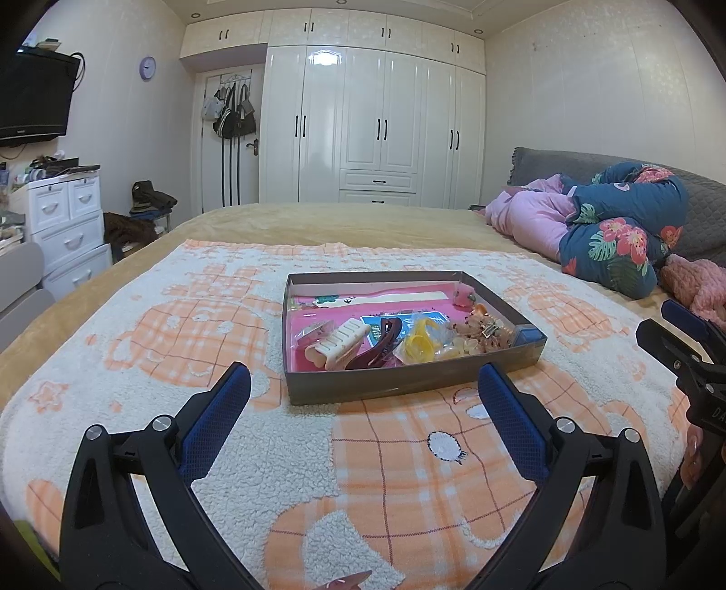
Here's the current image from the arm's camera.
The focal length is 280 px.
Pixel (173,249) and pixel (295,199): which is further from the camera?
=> Pixel (295,199)
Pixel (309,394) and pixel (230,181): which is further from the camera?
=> Pixel (230,181)
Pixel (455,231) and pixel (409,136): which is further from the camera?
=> Pixel (409,136)
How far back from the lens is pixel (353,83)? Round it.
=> 2.2 meters
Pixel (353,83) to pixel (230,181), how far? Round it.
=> 1.8 meters
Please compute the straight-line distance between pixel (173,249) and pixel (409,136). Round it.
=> 2.5 meters
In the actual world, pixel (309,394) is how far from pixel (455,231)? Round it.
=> 1.0 meters
